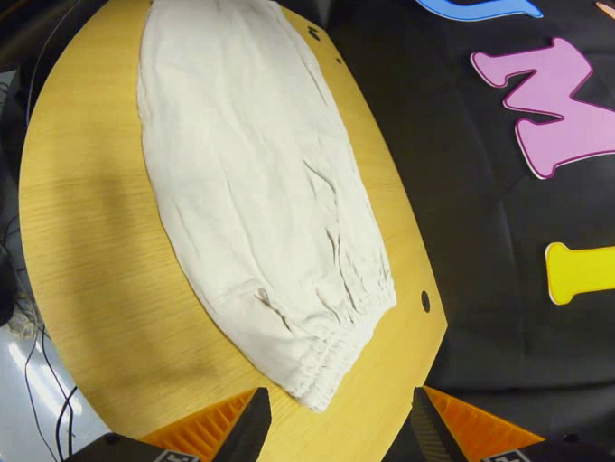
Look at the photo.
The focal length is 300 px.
What's the depth of the point at 392,267 in this frame?
(a) 0.53 meters
(b) 0.25 meters
-> a
Is it the point at 265,360 or the point at 526,232 that's farther from the camera?
(a) the point at 526,232
(b) the point at 265,360
-> a
From the point at 411,98, how far is the point at 526,232?
(a) 0.50 meters
(b) 0.34 meters
-> a
